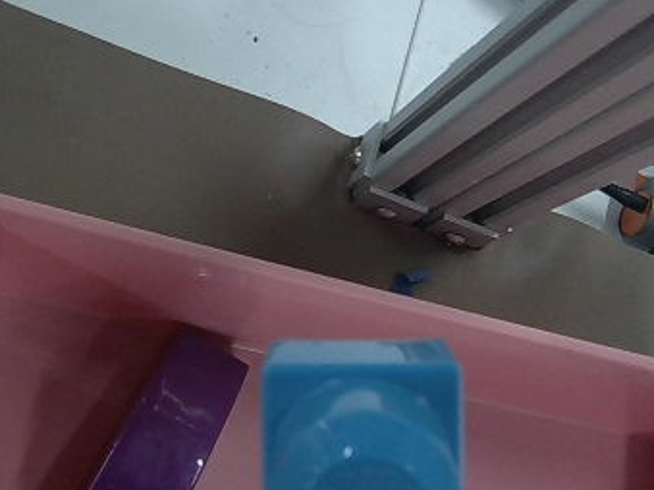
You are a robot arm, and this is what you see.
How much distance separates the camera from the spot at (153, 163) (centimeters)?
36.1 centimeters
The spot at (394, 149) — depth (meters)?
0.343 meters
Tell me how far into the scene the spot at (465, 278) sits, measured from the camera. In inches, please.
15.4 inches
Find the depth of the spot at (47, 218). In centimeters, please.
24.6 centimeters
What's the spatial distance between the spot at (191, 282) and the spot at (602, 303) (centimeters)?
21.3 centimeters
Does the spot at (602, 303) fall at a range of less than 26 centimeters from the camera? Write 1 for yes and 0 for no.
0
